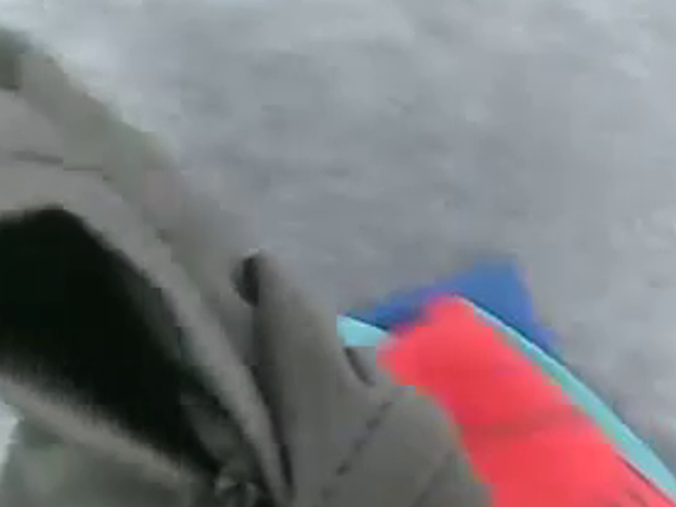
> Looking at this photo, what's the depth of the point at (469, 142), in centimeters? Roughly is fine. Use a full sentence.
The depth of the point at (469, 142) is 39 cm.
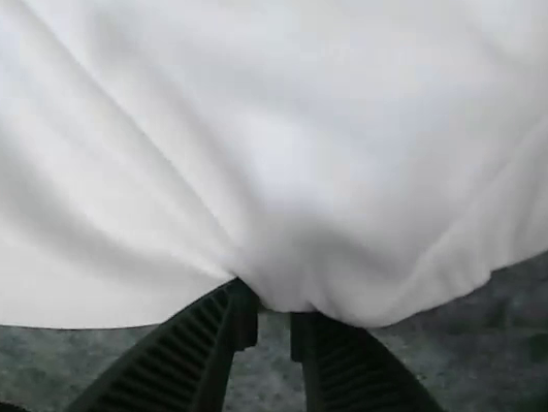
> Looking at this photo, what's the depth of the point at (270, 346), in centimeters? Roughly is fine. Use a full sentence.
The depth of the point at (270, 346) is 12 cm.
